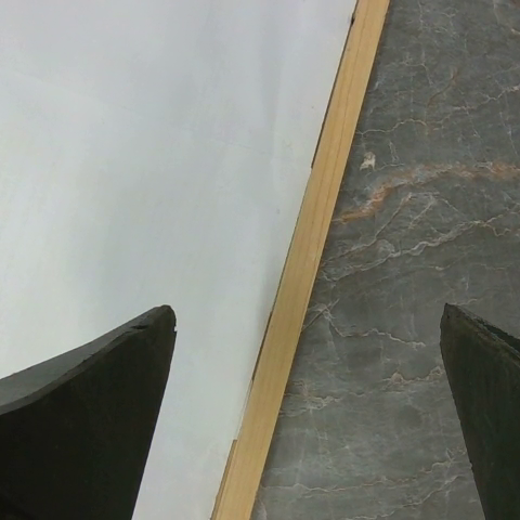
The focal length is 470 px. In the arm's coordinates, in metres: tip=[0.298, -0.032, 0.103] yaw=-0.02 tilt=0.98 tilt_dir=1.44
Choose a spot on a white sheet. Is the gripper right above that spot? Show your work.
White sheet: pixel (87, 130)
Spot straight below the gripper: (280, 310)
Error right in the picture: about -0.096 m
Error up in the picture: about 0.089 m
Picture right, in the arm's axes = (cos(yaw), sin(yaw)) = (cos(-0.02), sin(-0.02)) = (1.000, -0.020)
Picture up, in the arm's axes = (-sin(yaw), cos(yaw)) = (0.020, 1.000)
Move = error right * picture right + error up * picture up = -0.096 * (1.000, -0.020) + 0.089 * (0.020, 1.000) = (-0.094, 0.091) m
Target = tip + move = (0.298, -0.032) + (-0.094, 0.091) = (0.204, 0.059) m
Length of the move = sqrt((-0.094)^2 + 0.091^2) = 0.131 m
Lined up (within 0.02 m)? 0.131 >= 0.02, so no
